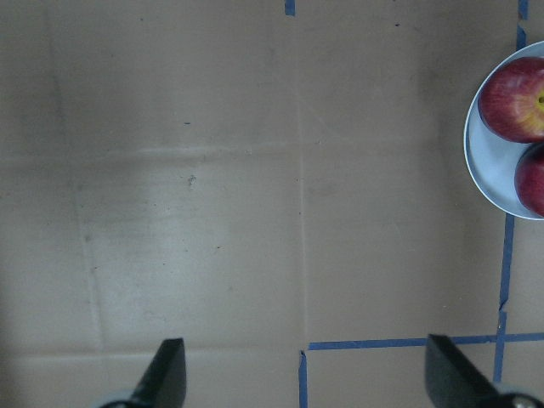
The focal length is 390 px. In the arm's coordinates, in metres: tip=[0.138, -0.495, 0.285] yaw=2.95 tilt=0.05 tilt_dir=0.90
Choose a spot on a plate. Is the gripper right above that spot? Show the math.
Plate: at (484, 170)
Going straight down, the gripper lands at: (291, 221)
Offset right in the picture ≈ 0.207 m
Offset up in the picture ≈ 0.054 m
Picture right, in the arm's axes = (cos(yaw), sin(yaw)) = (cos(2.95), sin(2.95)) = (-0.982, 0.190)
Picture up, in the arm's axes = (-sin(yaw), cos(yaw)) = (-0.190, -0.982)
Move = offset right × picture right + offset up × picture up = 0.207 × (-0.982, 0.190) + 0.054 × (-0.190, -0.982) = (-0.214, -0.014) m
Target = tip + move = (0.138, -0.495) + (-0.214, -0.014) = (-0.076, -0.509) m
Distance to move = √((-0.214)² + (-0.014)²) = 0.214 m
Lined up (within 0.02 m)? 0.214 ≥ 0.02, so no
